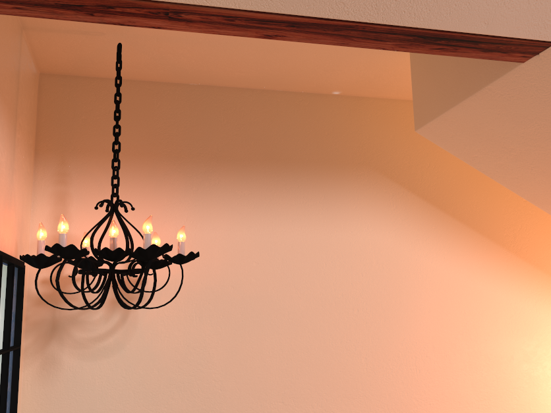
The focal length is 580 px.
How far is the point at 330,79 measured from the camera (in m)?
2.75

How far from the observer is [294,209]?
2.74m

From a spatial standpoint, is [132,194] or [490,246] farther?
[490,246]

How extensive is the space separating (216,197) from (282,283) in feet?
1.63

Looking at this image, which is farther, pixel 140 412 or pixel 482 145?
pixel 140 412

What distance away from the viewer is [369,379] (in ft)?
8.78

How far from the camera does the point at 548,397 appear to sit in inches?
113

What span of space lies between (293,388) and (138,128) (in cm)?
137

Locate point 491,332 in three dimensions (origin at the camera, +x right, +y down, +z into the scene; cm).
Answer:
(106, 62, 286)

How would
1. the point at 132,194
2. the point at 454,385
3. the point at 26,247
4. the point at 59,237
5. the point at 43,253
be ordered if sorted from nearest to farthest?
the point at 59,237
the point at 43,253
the point at 26,247
the point at 132,194
the point at 454,385

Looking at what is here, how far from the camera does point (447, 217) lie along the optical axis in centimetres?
293

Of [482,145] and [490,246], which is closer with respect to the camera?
[482,145]

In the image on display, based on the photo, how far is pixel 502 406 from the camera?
111 inches

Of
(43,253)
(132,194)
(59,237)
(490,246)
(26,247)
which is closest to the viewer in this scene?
(59,237)

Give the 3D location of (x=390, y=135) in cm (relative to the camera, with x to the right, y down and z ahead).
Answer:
(58, -36, 295)

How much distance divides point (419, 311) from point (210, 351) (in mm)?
1017

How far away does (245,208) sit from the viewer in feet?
8.81

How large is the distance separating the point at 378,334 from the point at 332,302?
0.27 metres

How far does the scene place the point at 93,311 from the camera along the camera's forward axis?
2.44 meters

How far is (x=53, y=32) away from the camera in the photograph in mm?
2248

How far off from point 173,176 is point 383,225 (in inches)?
40.5

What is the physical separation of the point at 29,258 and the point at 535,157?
181 centimetres

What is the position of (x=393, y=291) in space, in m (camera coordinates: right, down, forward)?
(0.56, 0.41, 2.78)
